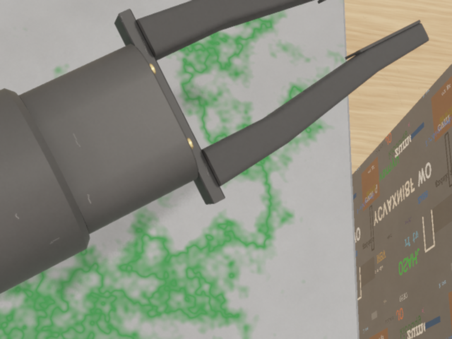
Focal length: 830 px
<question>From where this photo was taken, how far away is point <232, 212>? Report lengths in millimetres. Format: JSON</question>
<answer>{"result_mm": 528}</answer>
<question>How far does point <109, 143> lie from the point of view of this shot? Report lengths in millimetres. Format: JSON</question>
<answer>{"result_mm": 331}</answer>
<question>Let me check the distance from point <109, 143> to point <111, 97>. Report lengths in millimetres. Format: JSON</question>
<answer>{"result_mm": 18}</answer>
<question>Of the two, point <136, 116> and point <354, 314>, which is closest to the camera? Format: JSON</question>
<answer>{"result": "point <136, 116>"}</answer>
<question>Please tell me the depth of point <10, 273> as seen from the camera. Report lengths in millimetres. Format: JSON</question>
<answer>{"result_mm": 319}</answer>
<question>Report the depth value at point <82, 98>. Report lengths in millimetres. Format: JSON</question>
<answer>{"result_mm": 331}</answer>
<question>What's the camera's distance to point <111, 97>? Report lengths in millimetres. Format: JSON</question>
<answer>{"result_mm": 333}</answer>
